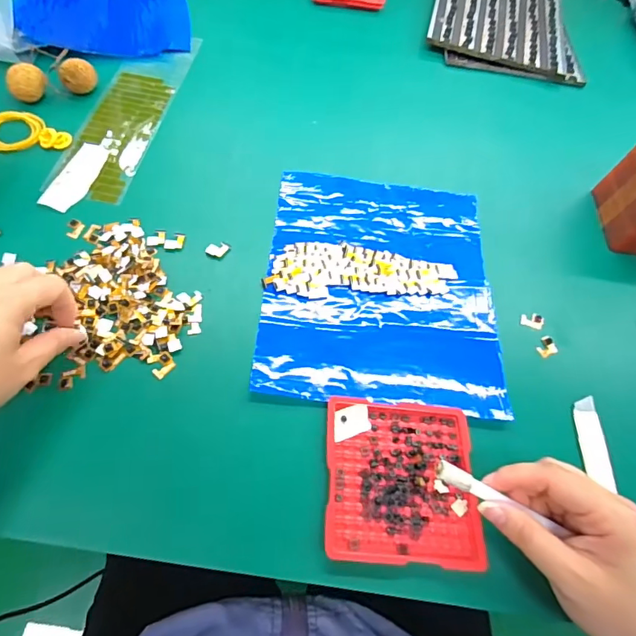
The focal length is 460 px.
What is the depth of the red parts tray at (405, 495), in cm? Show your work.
Edges: (405, 404), (405, 565)
True size ≈ 10.8 cm
Apparent size = 565 - 404 = 161 px
Depth = focal length × true size / apparent size = 460 × 10.8 / 161 = 30.9 cm
